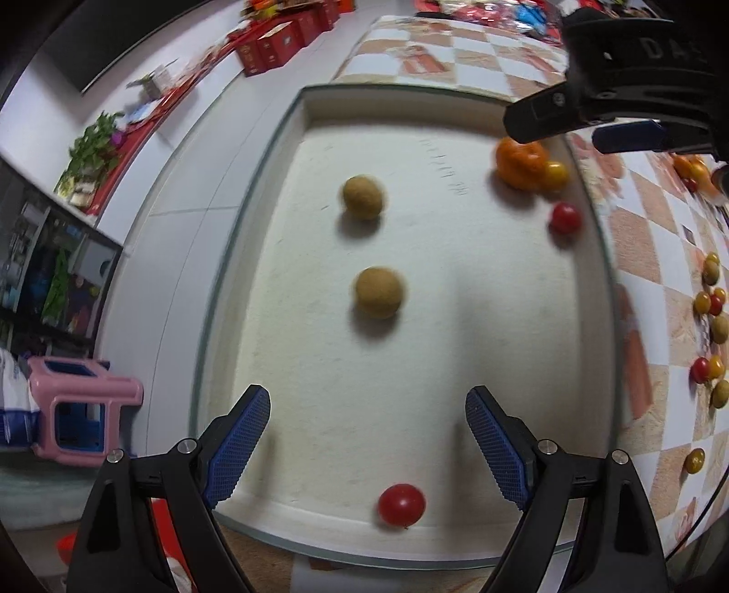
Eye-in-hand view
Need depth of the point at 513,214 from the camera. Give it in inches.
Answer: 6.2 inches
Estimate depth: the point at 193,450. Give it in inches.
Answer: 2.6 inches
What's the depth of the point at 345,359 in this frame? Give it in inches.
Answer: 5.6 inches
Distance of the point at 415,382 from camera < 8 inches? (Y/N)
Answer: Y
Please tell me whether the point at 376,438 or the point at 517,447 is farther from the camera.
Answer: the point at 376,438
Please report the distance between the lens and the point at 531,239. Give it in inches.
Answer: 6.0 inches
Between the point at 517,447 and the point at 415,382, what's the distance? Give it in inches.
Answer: 2.8 inches
